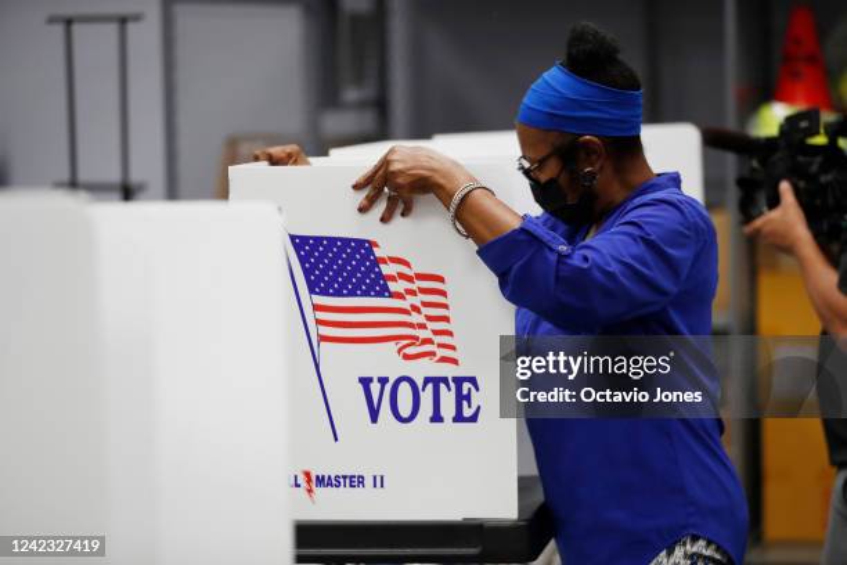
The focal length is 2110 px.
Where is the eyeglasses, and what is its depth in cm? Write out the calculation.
Pixel: (534, 166)
Endpoints: (521, 172), (577, 139)
Span in pixels = √((577 − 521)² + (172 − 139)²) = 65 px
Actual span ≈ 10.9 cm
Distance = focal length × actual span / span in pixels = 2110 × 10.9 / 65 = 353.8 cm
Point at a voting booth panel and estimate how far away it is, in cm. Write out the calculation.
Pixel: (388, 356)
Endpoints: (327, 168), (440, 517)
Span in pixels = √((440 − 327)² + (517 − 168)²) = 367 px
Actual span ≈ 58.5 cm
Distance = focal length × actual span / span in pixels = 2110 × 58.5 / 367 = 336.3 cm
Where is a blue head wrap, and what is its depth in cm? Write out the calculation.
Pixel: (580, 105)
Endpoints: (523, 97), (640, 115)
Span in pixels = √((640 − 523)² + (115 − 97)²) = 118 px
Actual span ≈ 19.1 cm
Distance = focal length × actual span / span in pixels = 2110 × 19.1 / 118 = 341.5 cm
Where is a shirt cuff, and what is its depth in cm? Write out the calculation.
Pixel: (519, 245)
Endpoints: (479, 256), (558, 234)
Span in pixels = √((558 − 479)² + (256 − 234)²) = 82 px
Actual span ≈ 12.7 cm
Distance = focal length × actual span / span in pixels = 2110 × 12.7 / 82 = 326.8 cm
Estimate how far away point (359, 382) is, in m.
3.385
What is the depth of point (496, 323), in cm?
336.2
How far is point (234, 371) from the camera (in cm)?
277.8
